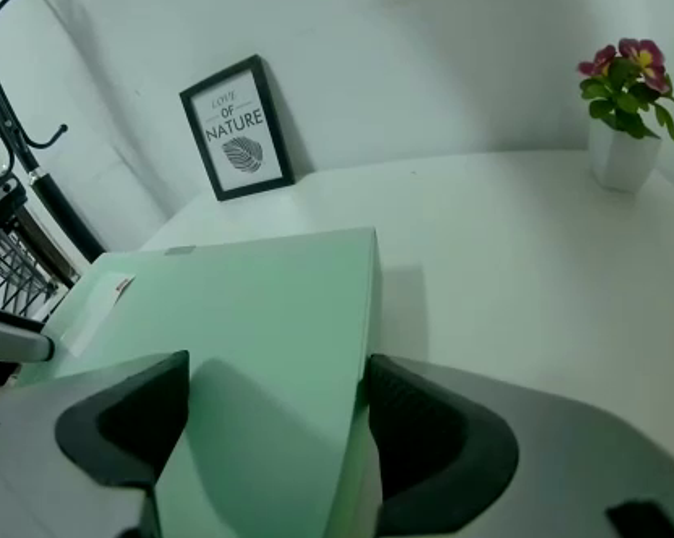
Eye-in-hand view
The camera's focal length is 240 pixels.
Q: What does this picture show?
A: A gripper with dark fingertips is at a pale green box-like object on a white surface, with a framed print and a small potted plant behind it.
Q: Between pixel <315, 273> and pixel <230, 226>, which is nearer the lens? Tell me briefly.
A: Pretty sure it's pixel <315, 273>.
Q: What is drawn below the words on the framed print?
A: A dark leaf with slits in it is drawn below the words.
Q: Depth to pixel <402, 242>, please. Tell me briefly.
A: 23.5cm.
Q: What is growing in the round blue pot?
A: The pot is actually white and angular, not round and blue, and it holds a plant with green leaves and dark pink and yellow flowers.
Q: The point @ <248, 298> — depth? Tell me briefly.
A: Its depth is about 10.5cm.
